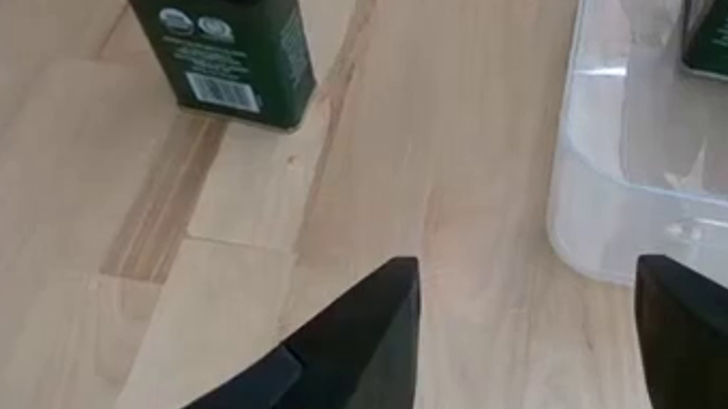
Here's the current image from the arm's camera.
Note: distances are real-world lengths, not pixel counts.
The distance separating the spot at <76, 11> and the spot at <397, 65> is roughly one hundred sixty-one millimetres.
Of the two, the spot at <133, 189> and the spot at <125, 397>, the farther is the spot at <133, 189>.
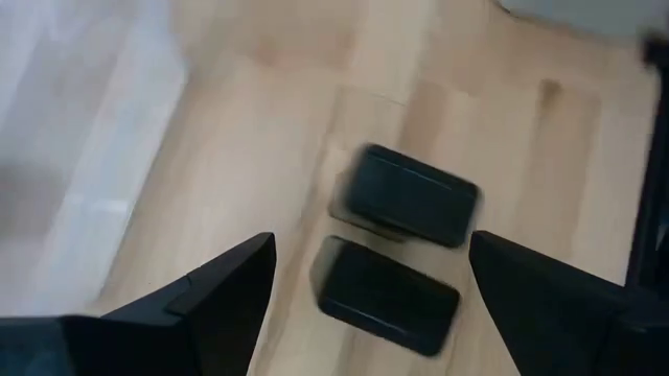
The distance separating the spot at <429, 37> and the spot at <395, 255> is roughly one hundred fifty-four millimetres.
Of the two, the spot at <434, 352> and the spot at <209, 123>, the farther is the spot at <209, 123>.
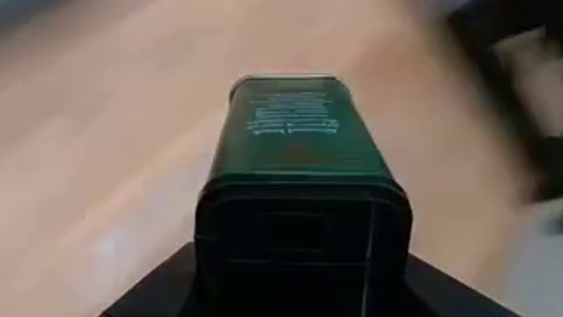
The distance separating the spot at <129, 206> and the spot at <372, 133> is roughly two hundred fifty-six millimetres.
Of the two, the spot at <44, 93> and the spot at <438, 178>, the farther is the spot at <438, 178>.
